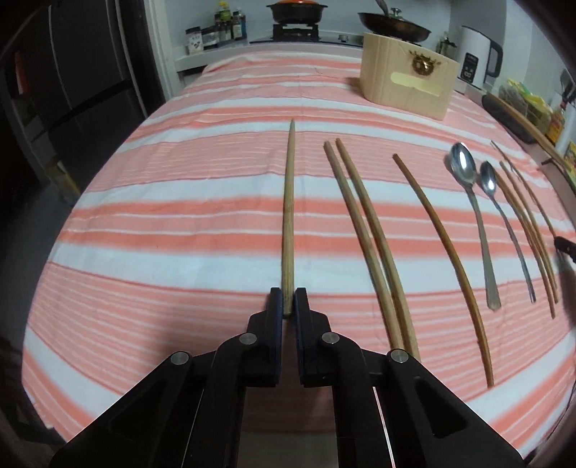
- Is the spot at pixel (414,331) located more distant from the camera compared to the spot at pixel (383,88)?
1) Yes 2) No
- 2
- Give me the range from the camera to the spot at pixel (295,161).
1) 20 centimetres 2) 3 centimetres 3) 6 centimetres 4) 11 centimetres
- 1
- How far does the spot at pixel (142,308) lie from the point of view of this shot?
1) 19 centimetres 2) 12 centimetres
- 2
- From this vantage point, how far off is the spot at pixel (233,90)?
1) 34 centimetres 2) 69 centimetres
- 1
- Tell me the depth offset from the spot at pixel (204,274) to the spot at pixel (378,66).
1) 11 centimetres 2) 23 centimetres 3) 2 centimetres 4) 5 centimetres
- 1
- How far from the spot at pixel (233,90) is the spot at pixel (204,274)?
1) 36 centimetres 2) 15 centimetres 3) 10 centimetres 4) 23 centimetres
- 1
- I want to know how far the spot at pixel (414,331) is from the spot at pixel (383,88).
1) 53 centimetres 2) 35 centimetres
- 2
